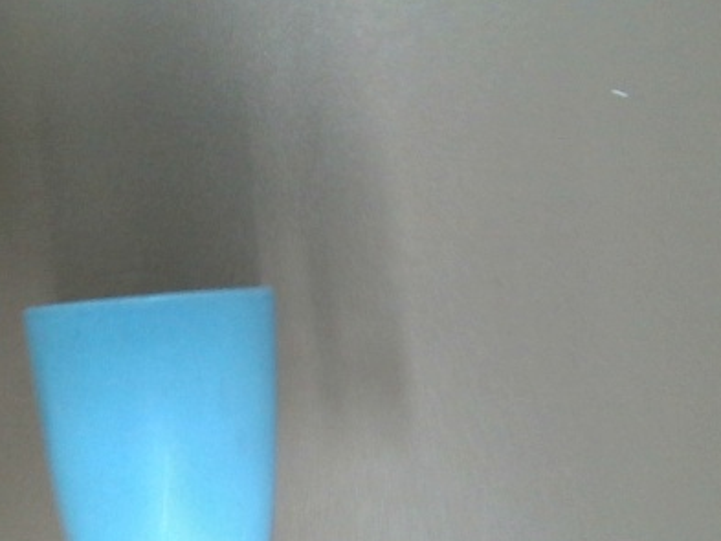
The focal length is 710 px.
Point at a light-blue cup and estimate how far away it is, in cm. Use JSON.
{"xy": [156, 386], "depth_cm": 18.3}
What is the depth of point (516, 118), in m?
0.246
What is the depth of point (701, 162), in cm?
24.2
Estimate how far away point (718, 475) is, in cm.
25.1
